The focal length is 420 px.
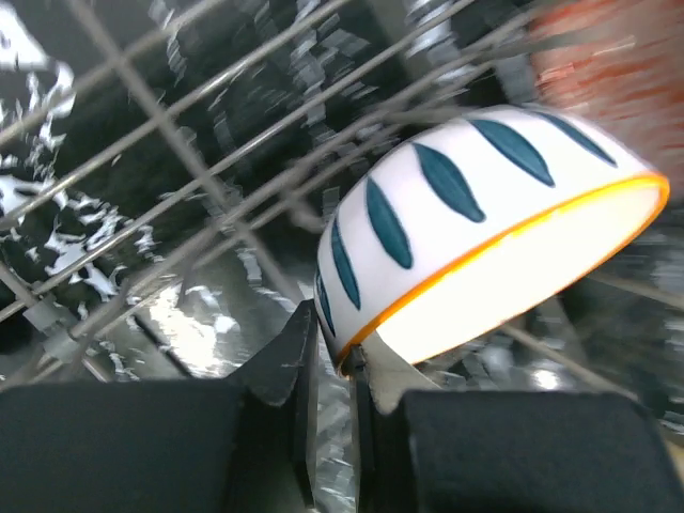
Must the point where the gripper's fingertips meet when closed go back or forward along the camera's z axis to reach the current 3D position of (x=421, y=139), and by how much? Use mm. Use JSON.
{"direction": "back", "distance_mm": 37}

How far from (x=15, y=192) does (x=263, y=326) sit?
0.134m

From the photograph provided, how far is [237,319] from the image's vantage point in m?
0.227

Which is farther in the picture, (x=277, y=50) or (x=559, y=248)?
(x=277, y=50)

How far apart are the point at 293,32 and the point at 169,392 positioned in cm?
21.2

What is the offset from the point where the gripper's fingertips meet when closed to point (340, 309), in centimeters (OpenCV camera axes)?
(0.1, -0.6, -4.0)

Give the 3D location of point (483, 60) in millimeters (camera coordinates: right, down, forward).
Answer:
(78, -111, 229)

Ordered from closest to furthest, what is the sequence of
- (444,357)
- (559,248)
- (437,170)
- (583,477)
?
1. (583,477)
2. (437,170)
3. (559,248)
4. (444,357)

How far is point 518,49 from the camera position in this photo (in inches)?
9.15

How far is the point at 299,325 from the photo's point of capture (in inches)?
4.70

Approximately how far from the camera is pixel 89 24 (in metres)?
0.185

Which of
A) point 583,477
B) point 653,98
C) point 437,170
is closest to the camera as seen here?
point 583,477

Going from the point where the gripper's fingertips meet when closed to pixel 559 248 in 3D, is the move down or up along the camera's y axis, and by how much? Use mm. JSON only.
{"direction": "up", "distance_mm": 24}

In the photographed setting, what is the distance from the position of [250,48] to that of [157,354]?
0.164 metres

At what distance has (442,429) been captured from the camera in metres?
0.042

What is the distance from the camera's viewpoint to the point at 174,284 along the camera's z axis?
21.6cm

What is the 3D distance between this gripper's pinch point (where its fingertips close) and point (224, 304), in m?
0.098

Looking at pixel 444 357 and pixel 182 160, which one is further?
pixel 444 357

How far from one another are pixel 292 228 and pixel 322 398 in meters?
0.103

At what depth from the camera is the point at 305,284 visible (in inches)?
9.15

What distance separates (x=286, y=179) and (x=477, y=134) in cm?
13.2

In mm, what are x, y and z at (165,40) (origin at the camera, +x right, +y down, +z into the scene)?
(-84, -103, 193)

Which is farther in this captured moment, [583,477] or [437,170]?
[437,170]

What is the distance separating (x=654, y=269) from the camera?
286 mm

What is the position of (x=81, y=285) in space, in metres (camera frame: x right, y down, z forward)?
(-0.131, 0.013, 0.206)

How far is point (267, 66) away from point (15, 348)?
0.188 meters

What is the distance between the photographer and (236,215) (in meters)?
0.216
